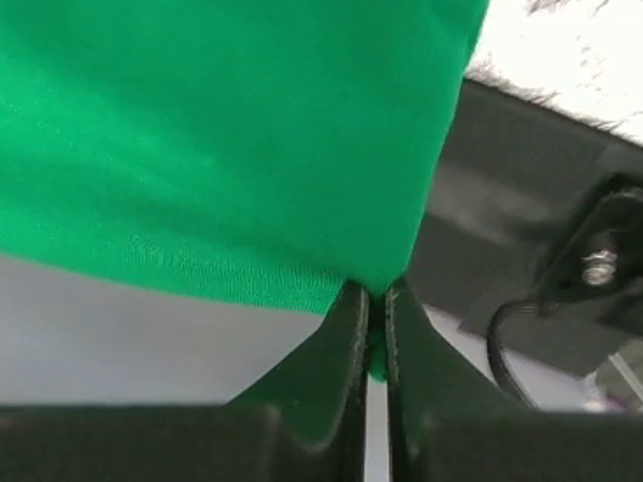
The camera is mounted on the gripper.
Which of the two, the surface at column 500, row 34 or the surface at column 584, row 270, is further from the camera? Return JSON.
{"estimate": "surface at column 584, row 270"}
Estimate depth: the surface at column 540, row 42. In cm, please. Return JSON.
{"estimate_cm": 20.1}
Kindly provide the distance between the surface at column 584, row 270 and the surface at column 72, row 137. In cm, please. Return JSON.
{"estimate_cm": 19.0}
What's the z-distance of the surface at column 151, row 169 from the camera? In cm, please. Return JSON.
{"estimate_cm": 21.8}
